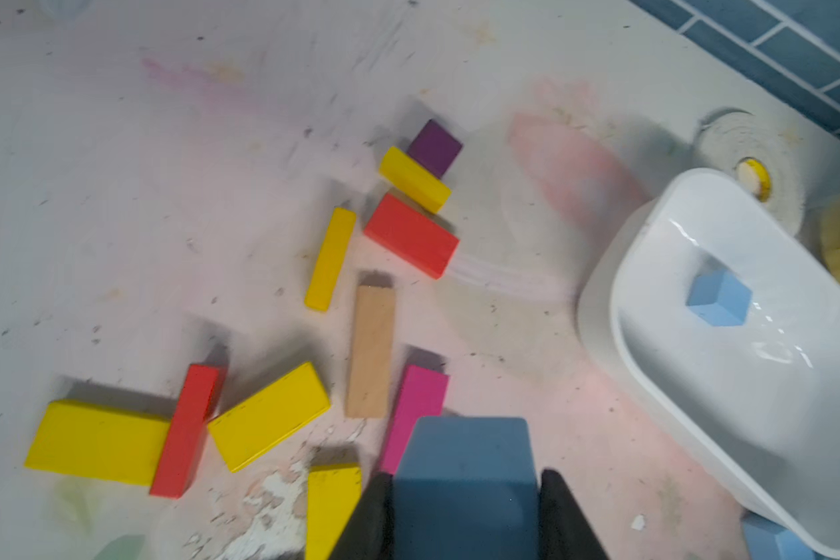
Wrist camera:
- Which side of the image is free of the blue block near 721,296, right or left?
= left
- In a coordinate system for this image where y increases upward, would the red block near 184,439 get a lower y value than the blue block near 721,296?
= yes
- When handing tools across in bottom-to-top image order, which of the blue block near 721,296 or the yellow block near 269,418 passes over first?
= the yellow block
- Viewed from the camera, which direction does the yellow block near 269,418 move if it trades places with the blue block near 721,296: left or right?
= right
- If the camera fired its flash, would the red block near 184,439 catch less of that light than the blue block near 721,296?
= no
